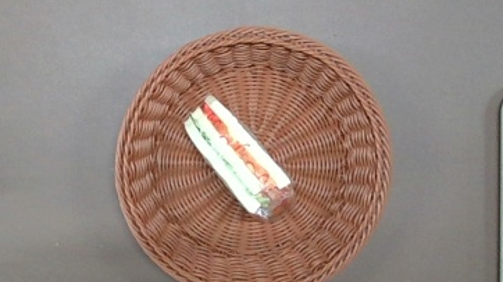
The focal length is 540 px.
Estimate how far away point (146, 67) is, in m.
0.621
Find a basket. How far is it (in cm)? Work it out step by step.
Pixel: (295, 92)
Endpoints: (132, 104), (374, 225)
Size in the image = √((374 − 132)² + (225 − 104)²) = 271 px
Physical size ≈ 28.8 cm
Depth = focal length × physical size ÷ size in the image = 540 × 28.8 ÷ 271 = 57.4 cm
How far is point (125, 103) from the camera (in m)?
0.625
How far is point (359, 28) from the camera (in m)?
0.612
